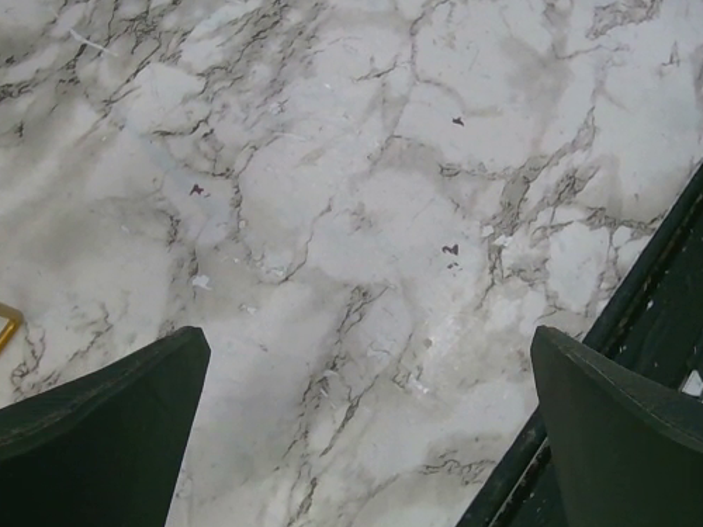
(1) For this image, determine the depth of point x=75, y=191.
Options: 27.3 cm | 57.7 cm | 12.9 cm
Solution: 27.3 cm
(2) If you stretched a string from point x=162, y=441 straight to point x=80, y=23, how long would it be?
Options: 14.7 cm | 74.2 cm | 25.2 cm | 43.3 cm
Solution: 25.2 cm
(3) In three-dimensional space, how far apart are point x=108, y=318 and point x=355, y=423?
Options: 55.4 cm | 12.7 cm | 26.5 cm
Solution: 12.7 cm
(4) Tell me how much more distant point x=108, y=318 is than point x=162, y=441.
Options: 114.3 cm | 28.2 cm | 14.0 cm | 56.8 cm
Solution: 14.0 cm
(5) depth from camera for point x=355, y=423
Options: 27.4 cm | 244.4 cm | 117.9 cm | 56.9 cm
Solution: 27.4 cm
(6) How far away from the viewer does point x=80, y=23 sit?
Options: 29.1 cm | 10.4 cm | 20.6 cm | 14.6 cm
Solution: 29.1 cm
